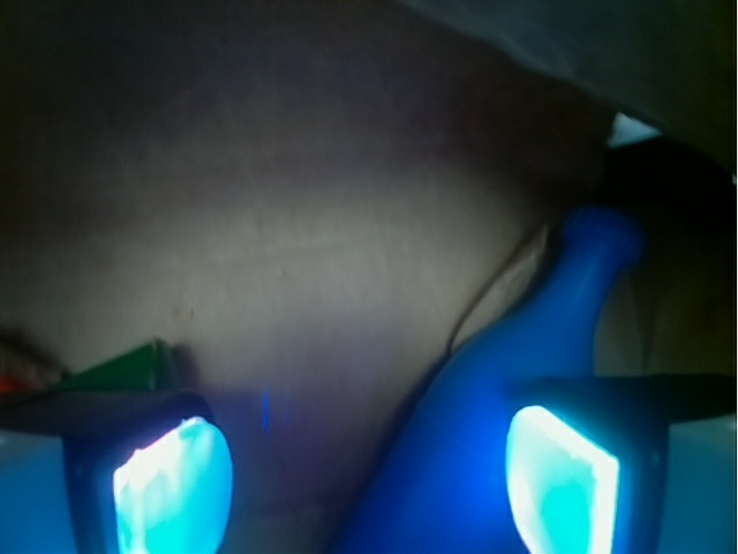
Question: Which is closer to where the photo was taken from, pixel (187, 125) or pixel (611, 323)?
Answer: Pixel (187, 125).

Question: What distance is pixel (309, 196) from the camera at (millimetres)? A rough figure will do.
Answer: Around 90 millimeters.

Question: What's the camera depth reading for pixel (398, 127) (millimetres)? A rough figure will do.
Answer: Around 87 millimeters.

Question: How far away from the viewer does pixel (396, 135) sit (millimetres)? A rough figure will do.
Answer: Around 88 millimeters.

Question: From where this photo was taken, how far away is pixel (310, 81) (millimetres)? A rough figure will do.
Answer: Around 75 millimeters.

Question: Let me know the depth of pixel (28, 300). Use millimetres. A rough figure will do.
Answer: Around 80 millimeters.

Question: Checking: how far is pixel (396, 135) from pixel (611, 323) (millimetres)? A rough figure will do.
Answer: Around 78 millimeters.

